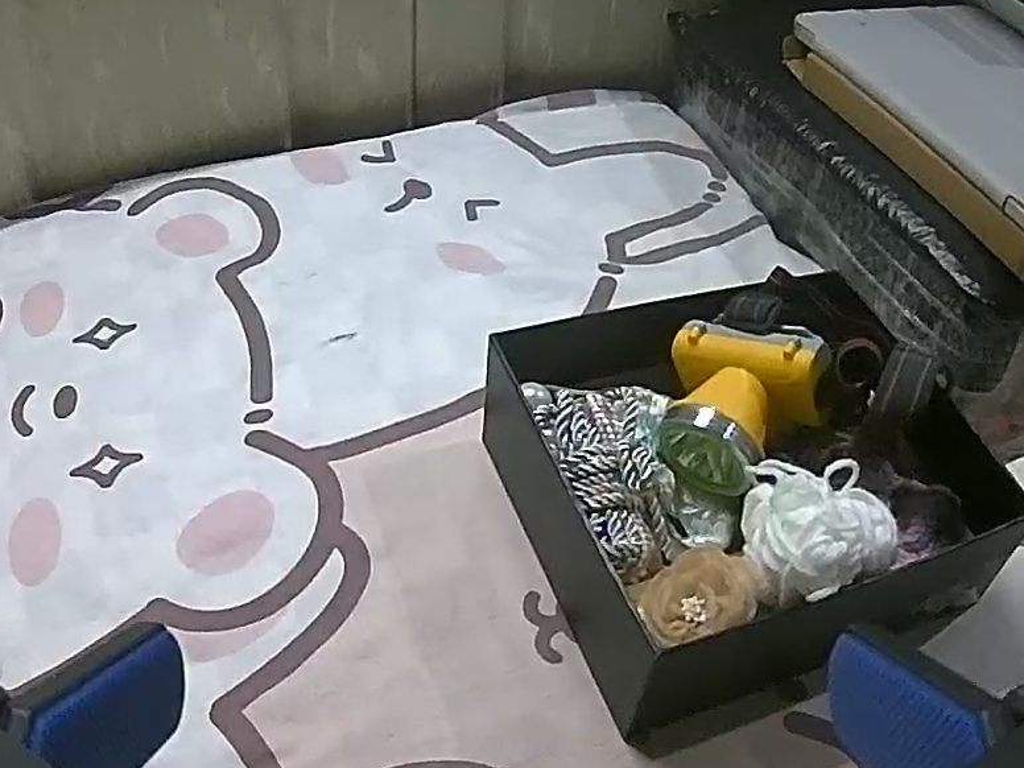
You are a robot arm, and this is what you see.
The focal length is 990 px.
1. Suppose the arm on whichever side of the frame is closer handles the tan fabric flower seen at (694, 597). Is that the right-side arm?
yes
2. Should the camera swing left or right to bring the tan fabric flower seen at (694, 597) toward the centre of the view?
right
